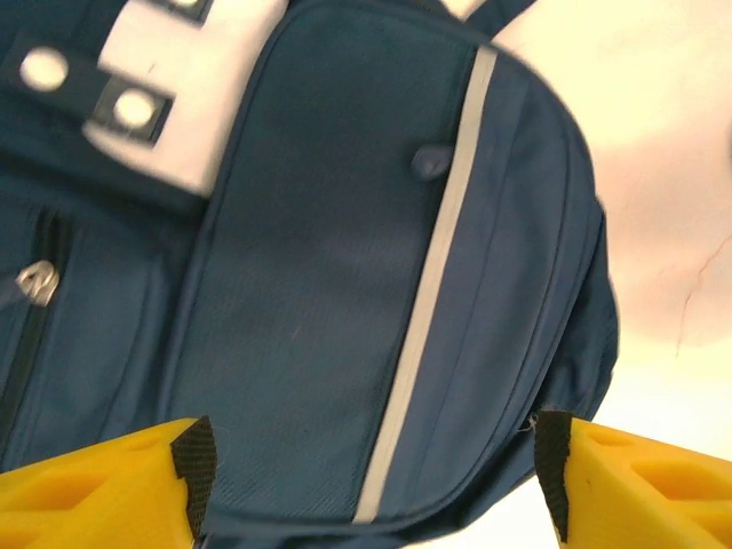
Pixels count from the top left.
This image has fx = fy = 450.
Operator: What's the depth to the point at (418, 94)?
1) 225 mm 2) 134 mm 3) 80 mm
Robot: 1
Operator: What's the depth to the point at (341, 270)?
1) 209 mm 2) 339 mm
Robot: 1
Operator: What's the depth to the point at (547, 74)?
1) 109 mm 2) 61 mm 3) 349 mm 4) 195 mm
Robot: 3
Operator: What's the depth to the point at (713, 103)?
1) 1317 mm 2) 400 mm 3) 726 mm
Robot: 2
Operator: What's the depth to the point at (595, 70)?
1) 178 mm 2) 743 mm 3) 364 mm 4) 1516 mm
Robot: 3
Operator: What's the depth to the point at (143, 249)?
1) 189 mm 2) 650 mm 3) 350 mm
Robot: 1
